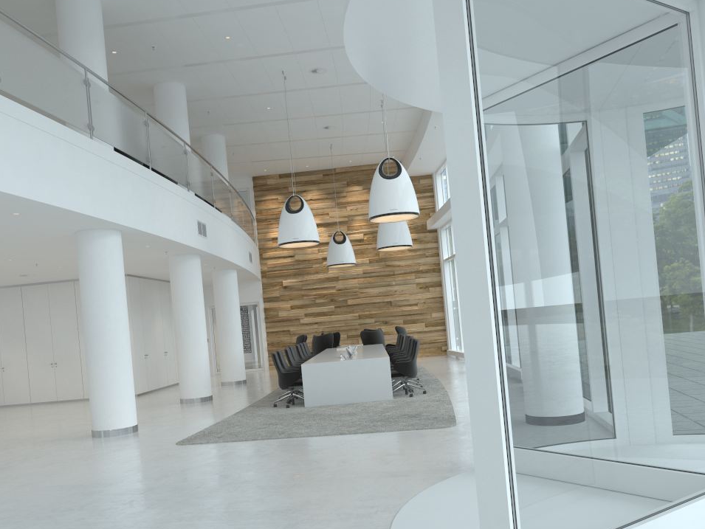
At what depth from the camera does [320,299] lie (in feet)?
73.4

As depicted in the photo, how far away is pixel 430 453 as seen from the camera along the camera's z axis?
639 cm

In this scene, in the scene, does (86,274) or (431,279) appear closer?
(86,274)

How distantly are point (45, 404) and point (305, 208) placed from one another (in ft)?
28.4

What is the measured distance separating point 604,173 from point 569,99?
311 mm

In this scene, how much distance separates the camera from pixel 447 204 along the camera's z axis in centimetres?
1872

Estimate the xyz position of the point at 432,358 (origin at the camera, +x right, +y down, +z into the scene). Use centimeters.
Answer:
(254, 302, 2072)

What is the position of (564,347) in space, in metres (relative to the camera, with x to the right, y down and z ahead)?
(0.79, 0.31, 2.44)

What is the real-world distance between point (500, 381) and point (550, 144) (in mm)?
942

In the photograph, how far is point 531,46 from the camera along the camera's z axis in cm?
255

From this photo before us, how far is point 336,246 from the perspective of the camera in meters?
19.3

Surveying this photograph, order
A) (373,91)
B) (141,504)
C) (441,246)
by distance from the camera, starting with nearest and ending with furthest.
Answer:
(141,504)
(373,91)
(441,246)

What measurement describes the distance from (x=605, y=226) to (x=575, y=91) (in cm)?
51

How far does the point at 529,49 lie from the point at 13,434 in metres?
11.1

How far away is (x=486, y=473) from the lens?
268 cm

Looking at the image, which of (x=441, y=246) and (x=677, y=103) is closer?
(x=677, y=103)

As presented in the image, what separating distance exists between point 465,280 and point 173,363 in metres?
17.5

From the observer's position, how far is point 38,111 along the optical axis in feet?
49.1

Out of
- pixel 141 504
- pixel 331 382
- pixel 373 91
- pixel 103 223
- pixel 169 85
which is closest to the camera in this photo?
pixel 141 504

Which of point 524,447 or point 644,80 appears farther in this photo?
point 524,447

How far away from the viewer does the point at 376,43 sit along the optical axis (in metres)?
4.30

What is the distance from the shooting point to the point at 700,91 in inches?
86.7

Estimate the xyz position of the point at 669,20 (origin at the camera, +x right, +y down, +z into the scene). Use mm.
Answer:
(1058, -812, 2261)
